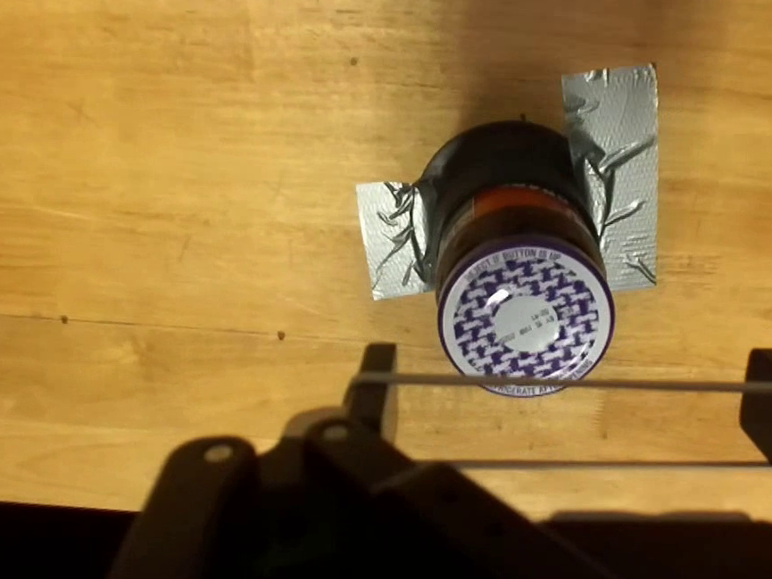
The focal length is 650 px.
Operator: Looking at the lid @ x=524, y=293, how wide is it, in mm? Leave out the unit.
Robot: 62
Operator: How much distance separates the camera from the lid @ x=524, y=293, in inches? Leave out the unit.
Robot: 9
